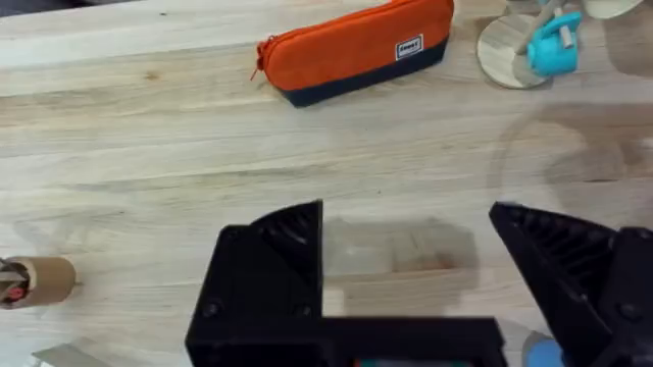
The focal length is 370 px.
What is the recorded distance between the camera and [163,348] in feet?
1.46

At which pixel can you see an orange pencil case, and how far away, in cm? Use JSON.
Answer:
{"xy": [357, 49], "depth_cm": 43.1}

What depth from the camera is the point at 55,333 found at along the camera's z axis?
463 mm

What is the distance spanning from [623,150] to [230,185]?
1.579 feet

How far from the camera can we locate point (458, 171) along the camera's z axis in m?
0.46

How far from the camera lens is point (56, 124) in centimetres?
53.4

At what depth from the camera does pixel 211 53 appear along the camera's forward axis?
0.54 meters

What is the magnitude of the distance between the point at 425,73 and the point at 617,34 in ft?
0.81

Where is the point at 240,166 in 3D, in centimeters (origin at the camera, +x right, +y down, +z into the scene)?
(-10.9, -2.7, 48.7)

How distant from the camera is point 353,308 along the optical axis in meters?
0.43

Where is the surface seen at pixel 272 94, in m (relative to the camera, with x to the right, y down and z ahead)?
(-0.069, -0.127, 0.508)

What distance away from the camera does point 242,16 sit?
54.5 cm

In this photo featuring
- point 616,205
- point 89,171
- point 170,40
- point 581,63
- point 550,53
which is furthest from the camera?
point 170,40

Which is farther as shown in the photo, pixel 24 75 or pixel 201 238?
pixel 24 75

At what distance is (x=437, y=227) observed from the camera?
442mm

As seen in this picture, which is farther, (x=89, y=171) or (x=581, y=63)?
(x=89, y=171)

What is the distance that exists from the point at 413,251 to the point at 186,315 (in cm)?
28.5

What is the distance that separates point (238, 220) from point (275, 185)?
2.58 inches
